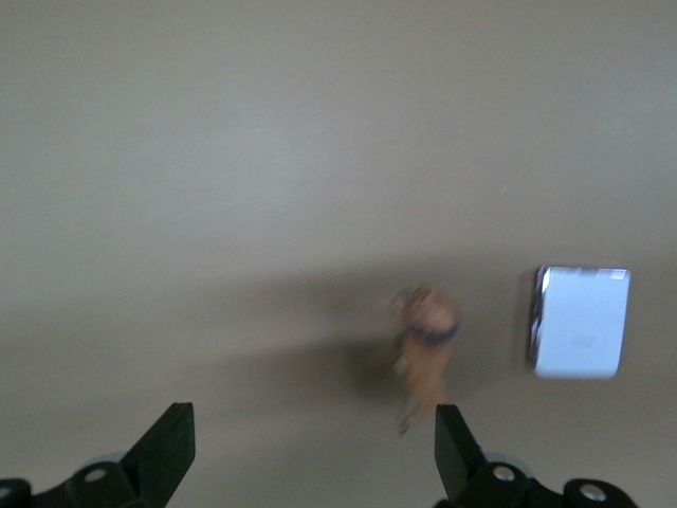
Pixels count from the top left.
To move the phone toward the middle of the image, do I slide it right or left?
Left.

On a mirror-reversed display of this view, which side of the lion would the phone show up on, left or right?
Left.

